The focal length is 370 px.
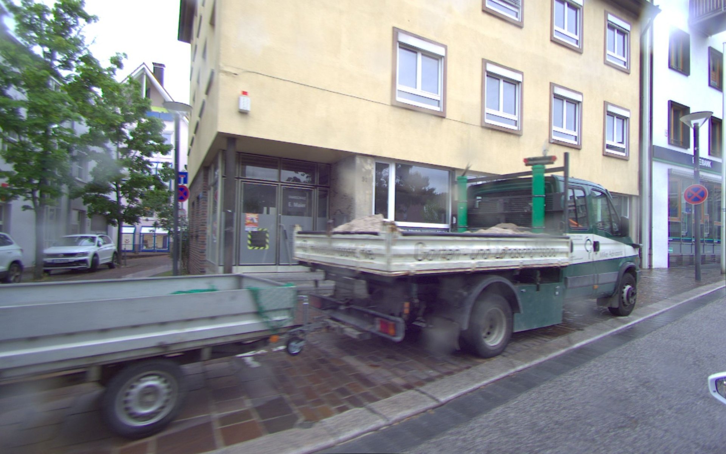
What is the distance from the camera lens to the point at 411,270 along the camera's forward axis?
3616 mm

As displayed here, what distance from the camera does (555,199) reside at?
5324 mm

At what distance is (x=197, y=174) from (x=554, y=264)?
10.8 meters

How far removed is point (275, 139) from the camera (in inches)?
314

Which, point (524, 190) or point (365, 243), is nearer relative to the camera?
point (365, 243)

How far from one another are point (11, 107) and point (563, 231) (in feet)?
46.7

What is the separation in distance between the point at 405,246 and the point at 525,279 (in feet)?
7.61

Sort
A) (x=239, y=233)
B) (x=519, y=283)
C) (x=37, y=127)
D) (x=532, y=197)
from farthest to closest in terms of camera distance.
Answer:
(x=37, y=127) > (x=239, y=233) > (x=532, y=197) > (x=519, y=283)

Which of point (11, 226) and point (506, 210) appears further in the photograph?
point (11, 226)

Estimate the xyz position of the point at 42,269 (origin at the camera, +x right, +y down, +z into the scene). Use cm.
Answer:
(-1136, 136, 1307)

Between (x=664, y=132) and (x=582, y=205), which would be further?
(x=664, y=132)

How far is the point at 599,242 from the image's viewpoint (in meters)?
6.05

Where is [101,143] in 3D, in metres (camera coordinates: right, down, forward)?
(-15.27, -4.79, 21.52)

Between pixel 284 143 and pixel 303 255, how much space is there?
13.4ft

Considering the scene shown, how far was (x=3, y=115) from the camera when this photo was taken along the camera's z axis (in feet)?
38.9

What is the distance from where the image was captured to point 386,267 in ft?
11.3

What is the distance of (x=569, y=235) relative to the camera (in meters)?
5.57

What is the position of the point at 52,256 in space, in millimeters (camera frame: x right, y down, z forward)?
(-12641, 1041, 15021)

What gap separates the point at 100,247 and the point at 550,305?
1884 centimetres

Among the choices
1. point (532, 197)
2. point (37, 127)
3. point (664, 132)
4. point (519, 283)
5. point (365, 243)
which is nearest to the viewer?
point (365, 243)

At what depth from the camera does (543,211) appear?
5485mm

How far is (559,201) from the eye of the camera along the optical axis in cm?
536

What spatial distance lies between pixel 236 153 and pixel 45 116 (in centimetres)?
722
